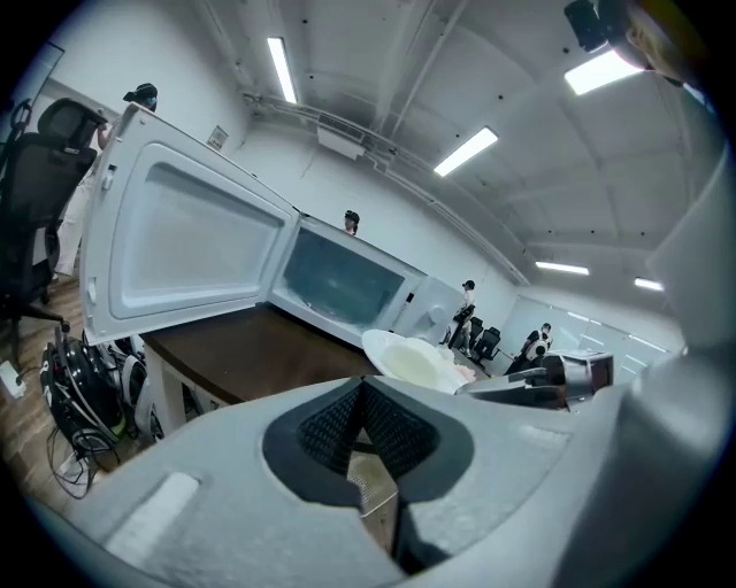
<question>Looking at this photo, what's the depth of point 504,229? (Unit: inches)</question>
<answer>134.4 in</answer>
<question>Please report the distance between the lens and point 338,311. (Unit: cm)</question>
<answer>45.9 cm</answer>
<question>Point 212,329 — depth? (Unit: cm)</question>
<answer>23.8 cm</answer>
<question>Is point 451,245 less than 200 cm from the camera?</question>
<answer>No</answer>
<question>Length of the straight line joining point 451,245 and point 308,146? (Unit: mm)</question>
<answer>3893 mm</answer>
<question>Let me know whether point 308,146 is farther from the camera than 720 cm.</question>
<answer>No</answer>
